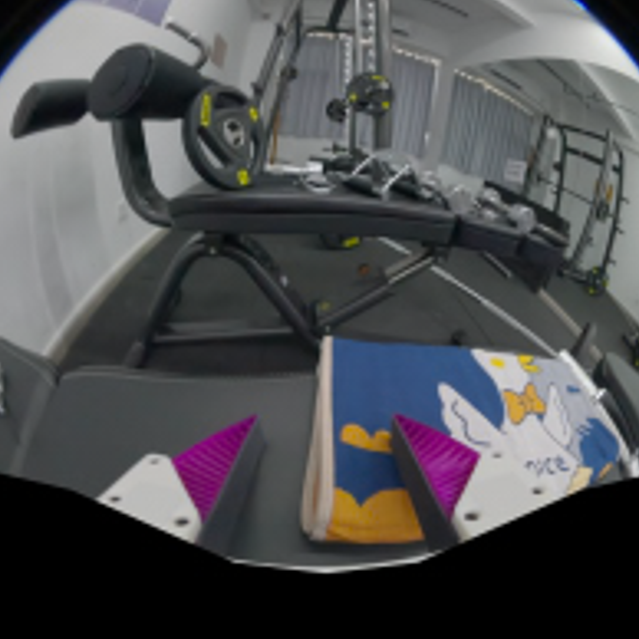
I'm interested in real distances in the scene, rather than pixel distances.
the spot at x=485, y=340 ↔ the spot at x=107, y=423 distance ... 1468 mm
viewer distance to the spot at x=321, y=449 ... 172 mm
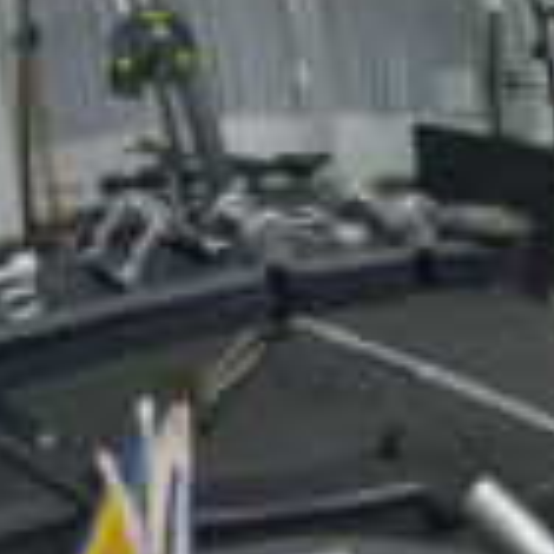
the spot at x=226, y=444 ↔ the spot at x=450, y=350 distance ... 924 mm
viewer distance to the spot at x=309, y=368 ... 1661 mm
